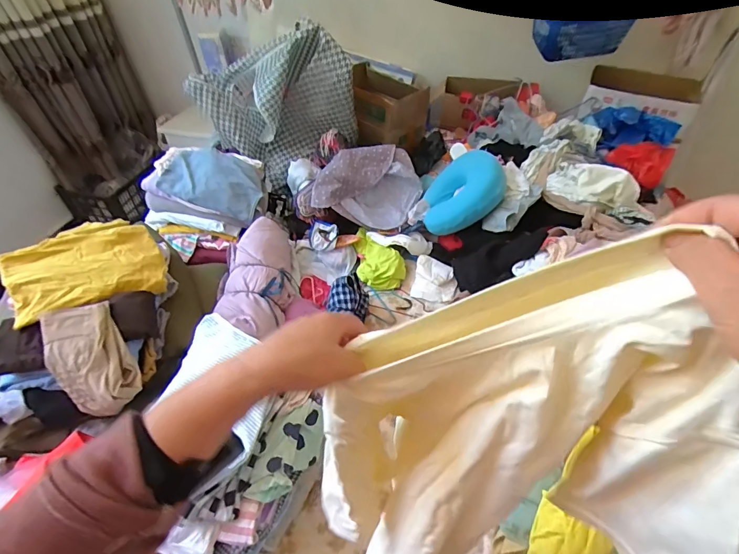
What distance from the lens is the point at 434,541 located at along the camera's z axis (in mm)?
401

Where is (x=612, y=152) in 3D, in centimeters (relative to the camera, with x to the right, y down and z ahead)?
(79.0, -40.4, 133.0)

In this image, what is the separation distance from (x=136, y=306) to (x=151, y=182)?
1.726 feet

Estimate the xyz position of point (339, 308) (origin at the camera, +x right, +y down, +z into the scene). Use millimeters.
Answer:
(-75, 79, 1013)

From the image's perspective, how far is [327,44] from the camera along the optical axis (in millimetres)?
1198

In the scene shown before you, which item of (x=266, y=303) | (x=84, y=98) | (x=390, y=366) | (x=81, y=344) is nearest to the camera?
(x=390, y=366)

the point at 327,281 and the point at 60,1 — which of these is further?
the point at 60,1

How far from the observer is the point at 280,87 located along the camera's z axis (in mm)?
1259

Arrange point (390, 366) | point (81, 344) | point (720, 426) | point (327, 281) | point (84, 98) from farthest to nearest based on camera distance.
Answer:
point (84, 98), point (327, 281), point (81, 344), point (390, 366), point (720, 426)

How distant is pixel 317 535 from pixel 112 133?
6.622 ft

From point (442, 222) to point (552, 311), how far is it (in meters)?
0.97

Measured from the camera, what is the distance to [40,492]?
0.808ft

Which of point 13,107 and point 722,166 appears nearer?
point 13,107

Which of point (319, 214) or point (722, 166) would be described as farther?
point (722, 166)

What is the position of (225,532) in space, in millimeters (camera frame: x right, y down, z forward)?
(-220, 393, 627)

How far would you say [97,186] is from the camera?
1.92m

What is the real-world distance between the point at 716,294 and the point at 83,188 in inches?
91.51

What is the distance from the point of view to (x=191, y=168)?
120.1 cm

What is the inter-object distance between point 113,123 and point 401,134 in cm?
142.2

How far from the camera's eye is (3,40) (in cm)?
148.8

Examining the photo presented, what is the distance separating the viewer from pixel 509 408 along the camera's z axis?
0.32 meters

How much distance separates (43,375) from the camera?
757mm

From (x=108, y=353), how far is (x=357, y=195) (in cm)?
81.5
